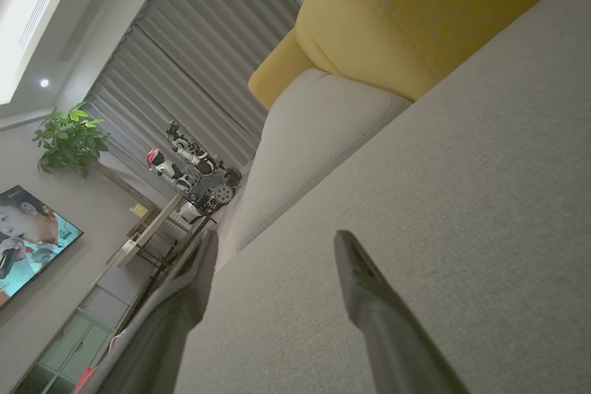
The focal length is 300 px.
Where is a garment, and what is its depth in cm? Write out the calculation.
Position in the image: (30, 265)
Edge pixels: (23, 241), (45, 265)
Apparent size = √((45 − 23)² + (265 − 241)²) = 33 px
Real size ≈ 26.8 cm
Depth = focal length × real size / apparent size = 300 × 26.8 / 33 = 243.6 cm
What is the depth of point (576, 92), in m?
0.214
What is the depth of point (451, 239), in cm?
21.7
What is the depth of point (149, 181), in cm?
419.7
